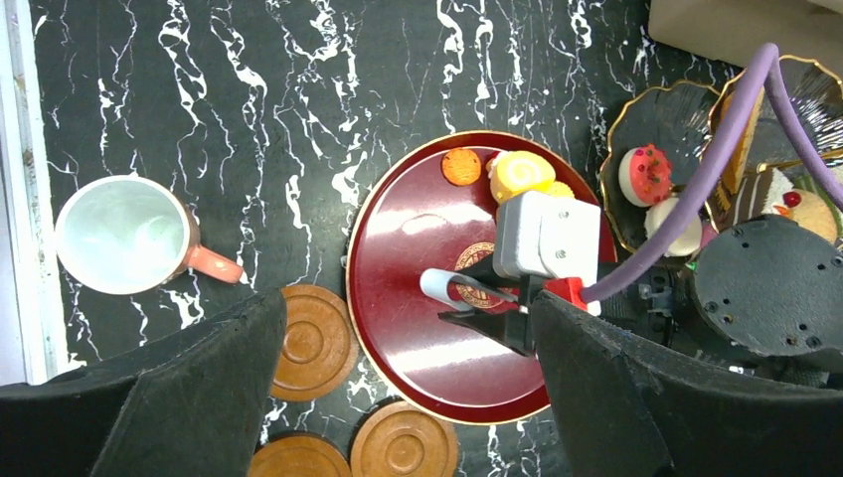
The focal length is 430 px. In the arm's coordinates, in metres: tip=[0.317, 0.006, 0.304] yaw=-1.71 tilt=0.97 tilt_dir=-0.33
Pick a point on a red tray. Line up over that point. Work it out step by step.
Red tray: pixel (425, 219)
Spot straight below the gripper: (331, 279)
Gap right in the picture ≈ 0.094 m
Gap up in the picture ≈ 0.063 m
Picture right, in the arm's axes = (cos(yaw), sin(yaw)) = (cos(-1.71), sin(-1.71)) = (-0.139, -0.990)
Picture up, in the arm's axes = (-sin(yaw), cos(yaw)) = (0.990, -0.139)
Move = gap right · picture right + gap up · picture up = 0.094 · (-0.139, -0.990) + 0.063 · (0.990, -0.139) = (0.049, -0.102) m
Goal = tip + move = (0.317, 0.006) + (0.049, -0.102) = (0.366, -0.096) m
Distance to move = √(0.049² + (-0.102)²) = 0.113 m
Lined up before moving (within 0.02 m)? 0.113 ≥ 0.02, so no
